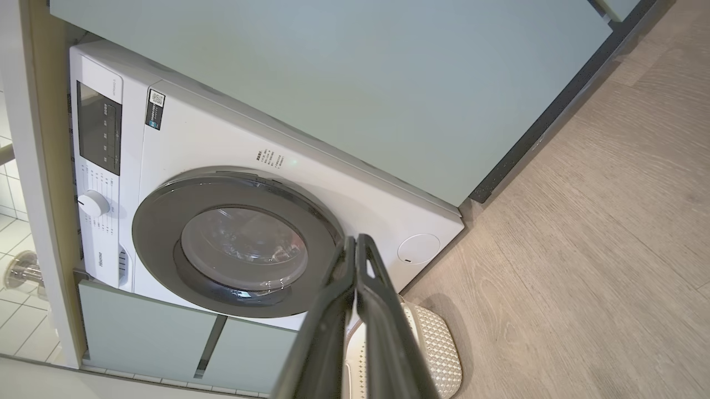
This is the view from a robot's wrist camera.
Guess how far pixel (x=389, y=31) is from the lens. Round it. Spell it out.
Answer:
Forty-three centimetres
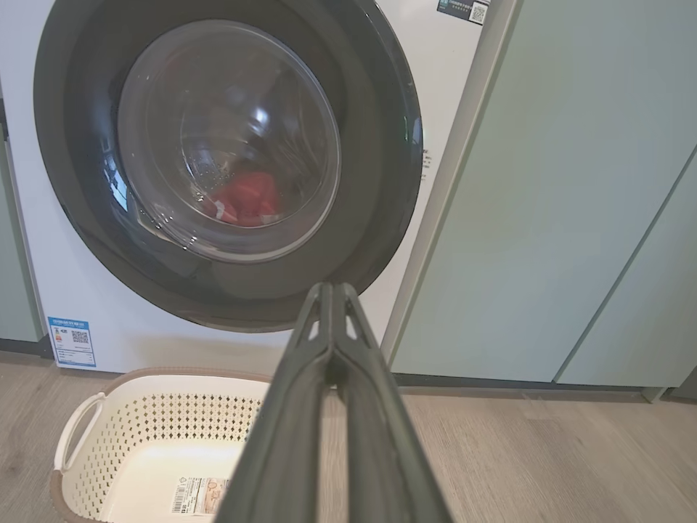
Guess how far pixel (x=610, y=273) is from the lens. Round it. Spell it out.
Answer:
Seventy-one centimetres
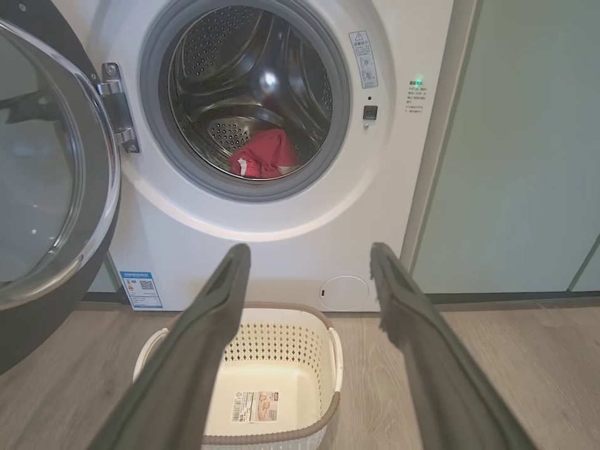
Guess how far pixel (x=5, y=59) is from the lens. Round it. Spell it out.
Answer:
Thirty centimetres
